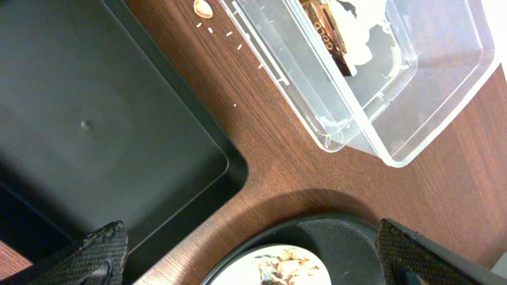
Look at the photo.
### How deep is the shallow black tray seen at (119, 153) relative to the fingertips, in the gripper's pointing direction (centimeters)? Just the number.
14.8

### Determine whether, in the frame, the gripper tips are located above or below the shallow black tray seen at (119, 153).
below

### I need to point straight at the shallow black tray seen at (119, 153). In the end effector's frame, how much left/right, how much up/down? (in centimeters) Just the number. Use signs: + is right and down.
[-13.1, 4.6]

